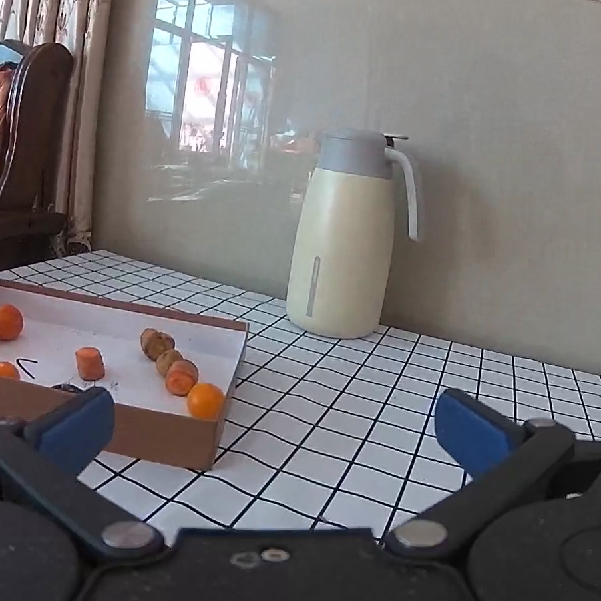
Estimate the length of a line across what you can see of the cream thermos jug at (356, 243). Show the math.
Real size ~ 27.0 cm
Edge pixels: (335, 337), (381, 134)
Size in pixels = sqrt((381 - 335)**2 + (337 - 134)**2) = 208 px
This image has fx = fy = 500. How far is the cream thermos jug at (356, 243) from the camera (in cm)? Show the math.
Distance from the camera = focal length * real size / size in pixels = 500 * 27.0 / 208 = 64.9 cm
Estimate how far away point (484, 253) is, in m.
0.681
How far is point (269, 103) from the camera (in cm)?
78.8
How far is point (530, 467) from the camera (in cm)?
7.1
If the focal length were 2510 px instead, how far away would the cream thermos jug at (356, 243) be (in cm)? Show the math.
Distance from the camera = focal length * real size / size in pixels = 2510 * 27.0 / 208 = 325.8 cm
